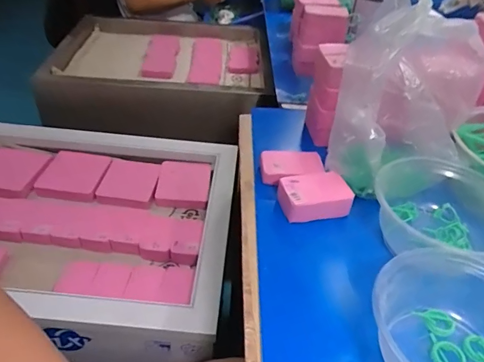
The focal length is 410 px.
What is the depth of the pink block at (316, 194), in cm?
44.8
